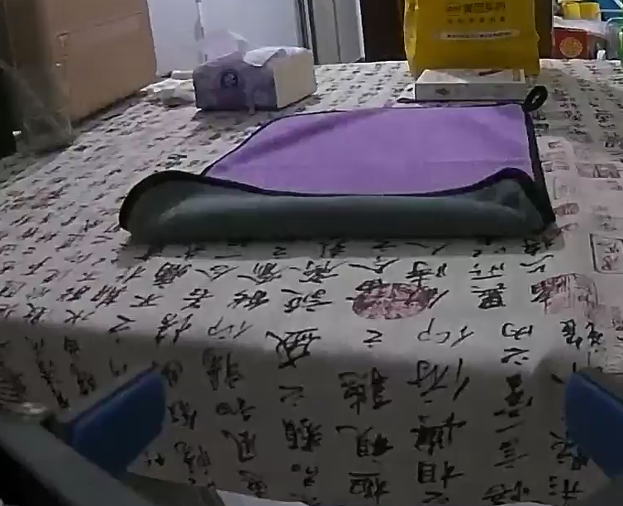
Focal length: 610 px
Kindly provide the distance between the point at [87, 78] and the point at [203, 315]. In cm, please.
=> 63.8 cm
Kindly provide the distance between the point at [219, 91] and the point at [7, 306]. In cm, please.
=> 47.7 cm
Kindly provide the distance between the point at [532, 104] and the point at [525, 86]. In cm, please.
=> 4.4 cm
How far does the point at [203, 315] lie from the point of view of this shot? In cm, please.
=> 32.5 cm
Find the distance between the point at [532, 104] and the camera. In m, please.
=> 0.618 m
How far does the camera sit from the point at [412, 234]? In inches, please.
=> 14.9 in
